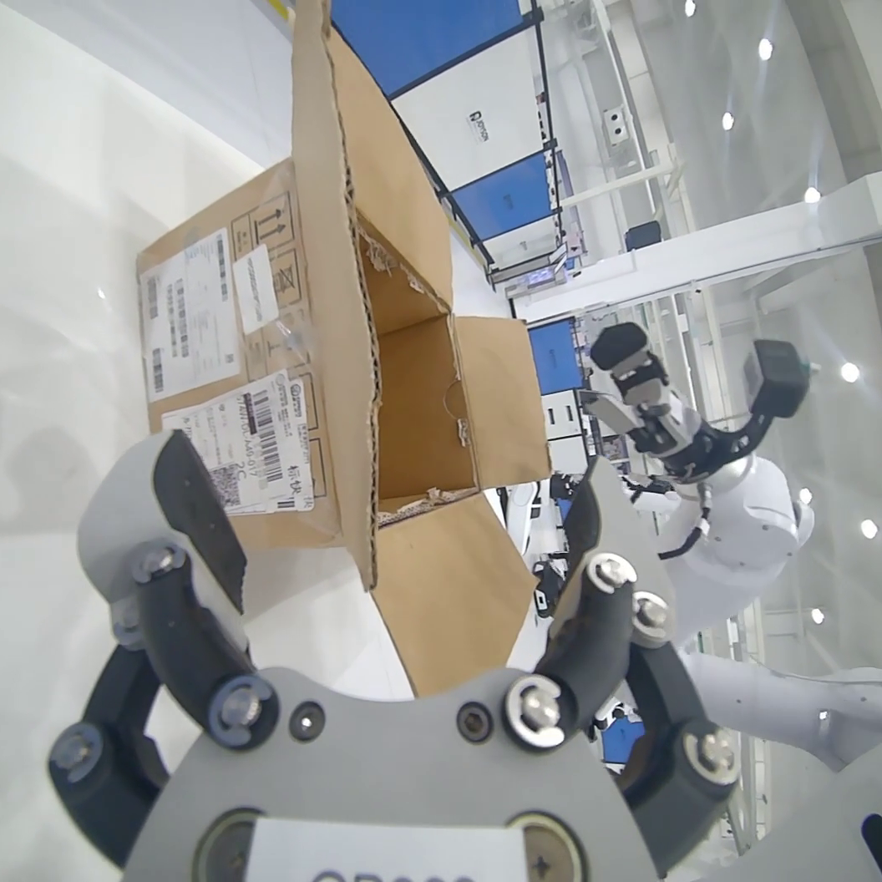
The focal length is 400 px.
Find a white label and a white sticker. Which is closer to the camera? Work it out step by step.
White label: pixel (250, 436), depth ≈ 24.3 cm
White sticker: pixel (187, 298), depth ≈ 27.1 cm
Comparison: 24.3 < 27.1
Closer: white label
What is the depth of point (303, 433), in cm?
22.3
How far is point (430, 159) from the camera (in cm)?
339.9
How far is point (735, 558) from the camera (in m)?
0.39
